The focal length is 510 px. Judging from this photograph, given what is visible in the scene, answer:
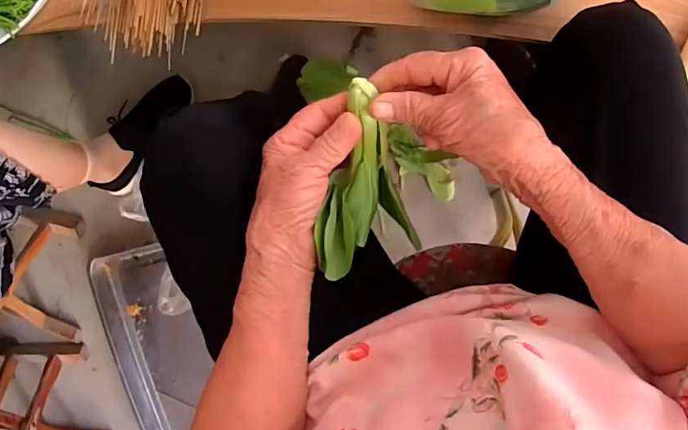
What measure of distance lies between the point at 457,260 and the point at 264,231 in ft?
0.76

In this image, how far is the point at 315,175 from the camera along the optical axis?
336 millimetres

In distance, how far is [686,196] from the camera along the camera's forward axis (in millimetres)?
295

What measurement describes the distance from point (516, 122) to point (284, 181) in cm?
15.4

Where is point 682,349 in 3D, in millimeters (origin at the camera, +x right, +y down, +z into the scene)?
(207, 85, 253)

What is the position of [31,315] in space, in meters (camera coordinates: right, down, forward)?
(-0.639, 0.206, 0.873)

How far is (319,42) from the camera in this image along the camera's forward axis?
0.75 metres

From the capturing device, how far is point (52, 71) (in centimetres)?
87.5

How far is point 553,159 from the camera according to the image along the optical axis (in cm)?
28.0

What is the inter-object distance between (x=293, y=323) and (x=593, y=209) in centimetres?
21.2

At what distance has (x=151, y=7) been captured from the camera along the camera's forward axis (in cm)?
50.0

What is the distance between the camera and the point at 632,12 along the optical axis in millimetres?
302

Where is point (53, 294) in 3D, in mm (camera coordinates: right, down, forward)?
(-609, 168, 922)

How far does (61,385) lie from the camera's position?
0.92 m

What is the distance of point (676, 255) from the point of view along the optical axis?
261 millimetres
